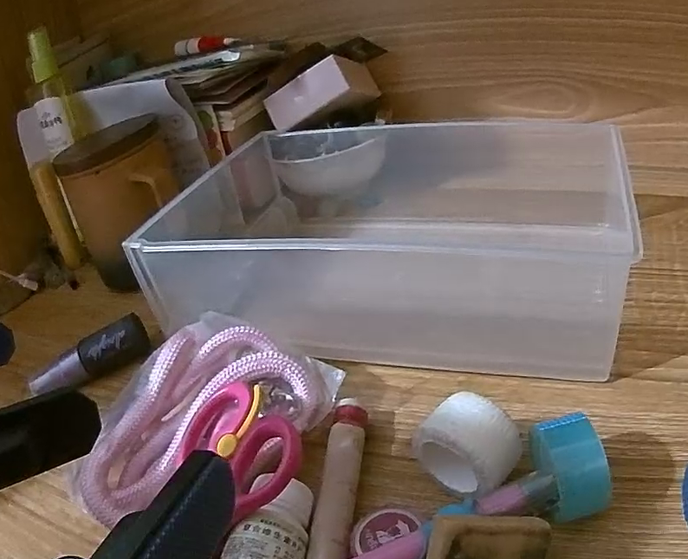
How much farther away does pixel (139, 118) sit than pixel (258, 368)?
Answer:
Roughly 15.2 cm.
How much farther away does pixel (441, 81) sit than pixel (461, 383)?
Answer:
Roughly 18.3 cm.
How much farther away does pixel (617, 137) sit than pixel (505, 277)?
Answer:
Roughly 6.9 cm.
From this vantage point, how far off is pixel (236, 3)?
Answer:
Roughly 45.4 cm.
